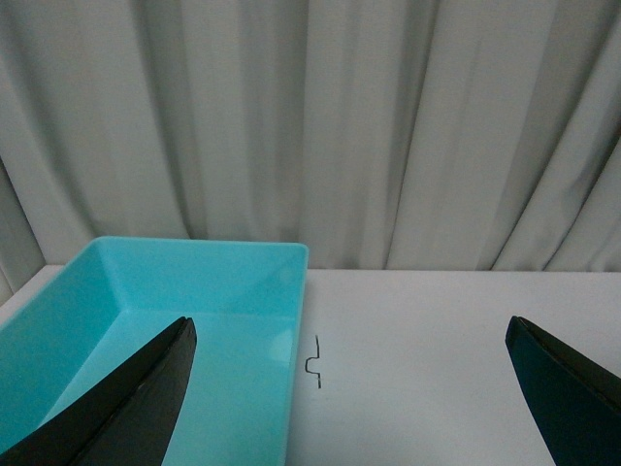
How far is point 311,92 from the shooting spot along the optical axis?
1.341ft

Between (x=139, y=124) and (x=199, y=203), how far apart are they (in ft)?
0.391

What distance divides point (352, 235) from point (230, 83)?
245 millimetres

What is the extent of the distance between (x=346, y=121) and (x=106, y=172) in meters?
0.298

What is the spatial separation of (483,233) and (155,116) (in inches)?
17.11

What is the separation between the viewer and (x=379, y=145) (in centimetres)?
44.7

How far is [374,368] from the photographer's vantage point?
0.408m

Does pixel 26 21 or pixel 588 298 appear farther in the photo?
pixel 588 298

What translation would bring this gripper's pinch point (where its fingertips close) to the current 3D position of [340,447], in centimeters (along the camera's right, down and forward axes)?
(1.7, 15.9, 23.1)

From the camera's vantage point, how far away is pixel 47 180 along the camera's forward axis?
46.0 cm

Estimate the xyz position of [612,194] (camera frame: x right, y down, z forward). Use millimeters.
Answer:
(383, -56, 485)

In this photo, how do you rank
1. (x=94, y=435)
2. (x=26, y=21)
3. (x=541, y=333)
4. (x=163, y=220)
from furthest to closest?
(x=163, y=220), (x=26, y=21), (x=541, y=333), (x=94, y=435)

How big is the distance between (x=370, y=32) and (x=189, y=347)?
375 millimetres

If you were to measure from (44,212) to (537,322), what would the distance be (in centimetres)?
63.8

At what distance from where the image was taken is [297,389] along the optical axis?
1.257 feet

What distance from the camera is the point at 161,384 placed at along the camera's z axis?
0.081 metres

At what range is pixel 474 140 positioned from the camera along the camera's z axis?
44.0cm

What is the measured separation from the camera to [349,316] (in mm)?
478

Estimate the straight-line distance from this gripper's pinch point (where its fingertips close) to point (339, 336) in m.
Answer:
0.358

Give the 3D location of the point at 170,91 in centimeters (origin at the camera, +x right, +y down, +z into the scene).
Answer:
(-15.5, -16.3, 42.6)

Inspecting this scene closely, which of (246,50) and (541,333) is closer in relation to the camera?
(541,333)

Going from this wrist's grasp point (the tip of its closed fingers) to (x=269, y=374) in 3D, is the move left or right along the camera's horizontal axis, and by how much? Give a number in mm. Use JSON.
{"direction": "left", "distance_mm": 51}

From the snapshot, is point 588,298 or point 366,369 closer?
point 366,369

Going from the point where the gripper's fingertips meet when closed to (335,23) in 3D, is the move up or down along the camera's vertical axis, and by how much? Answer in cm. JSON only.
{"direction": "up", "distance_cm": 22.9}

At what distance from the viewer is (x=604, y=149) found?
0.469 metres

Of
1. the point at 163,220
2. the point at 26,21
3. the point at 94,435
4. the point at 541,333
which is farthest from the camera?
the point at 163,220

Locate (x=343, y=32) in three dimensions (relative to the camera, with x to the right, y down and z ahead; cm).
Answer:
(3.2, -20.2, 37.7)
